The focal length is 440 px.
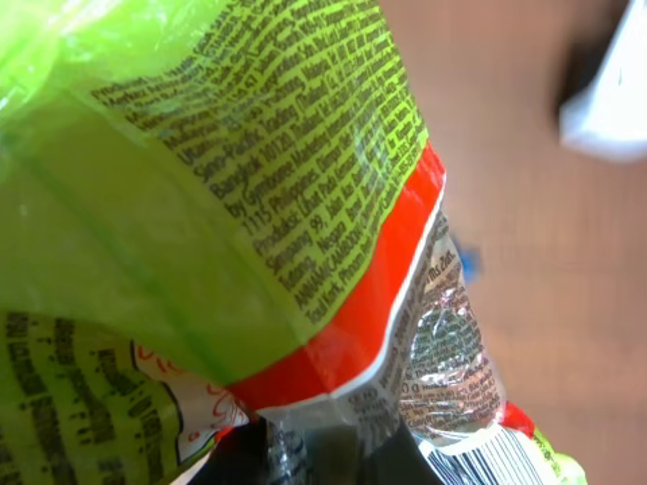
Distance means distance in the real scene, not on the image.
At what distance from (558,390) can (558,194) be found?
204 millimetres

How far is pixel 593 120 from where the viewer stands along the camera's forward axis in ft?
1.466

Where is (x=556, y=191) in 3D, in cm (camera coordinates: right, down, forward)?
(24.2, -5.3, 46.2)

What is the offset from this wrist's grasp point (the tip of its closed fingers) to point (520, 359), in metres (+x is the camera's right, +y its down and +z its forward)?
(0.207, 0.086, 0.360)

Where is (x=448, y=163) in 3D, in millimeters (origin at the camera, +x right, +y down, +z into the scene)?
(125, -79, 444)

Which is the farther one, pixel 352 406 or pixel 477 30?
pixel 477 30

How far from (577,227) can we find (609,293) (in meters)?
0.079

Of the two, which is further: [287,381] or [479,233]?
[479,233]

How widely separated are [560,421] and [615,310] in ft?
0.429

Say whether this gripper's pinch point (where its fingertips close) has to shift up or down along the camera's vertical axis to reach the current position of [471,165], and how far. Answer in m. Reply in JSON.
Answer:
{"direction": "up", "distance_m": 0.112}

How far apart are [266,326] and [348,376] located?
0.014m

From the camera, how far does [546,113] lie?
1.513 feet

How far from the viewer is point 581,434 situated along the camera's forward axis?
18.30 inches

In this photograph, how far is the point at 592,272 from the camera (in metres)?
0.468

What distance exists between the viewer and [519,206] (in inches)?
17.94

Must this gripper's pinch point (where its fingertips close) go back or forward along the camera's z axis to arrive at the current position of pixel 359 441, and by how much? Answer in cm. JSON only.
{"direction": "back", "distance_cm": 2.9}

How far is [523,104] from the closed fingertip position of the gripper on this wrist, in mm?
455

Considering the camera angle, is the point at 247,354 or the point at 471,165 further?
the point at 471,165

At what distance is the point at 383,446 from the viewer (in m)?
0.064

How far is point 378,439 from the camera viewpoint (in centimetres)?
6.5

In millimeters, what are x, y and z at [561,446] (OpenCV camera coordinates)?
(248, 214, 461)

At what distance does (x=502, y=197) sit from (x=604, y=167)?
0.399 feet

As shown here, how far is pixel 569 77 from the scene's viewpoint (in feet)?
1.525

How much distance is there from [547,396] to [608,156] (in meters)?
0.261

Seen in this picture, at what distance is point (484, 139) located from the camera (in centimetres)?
45.0
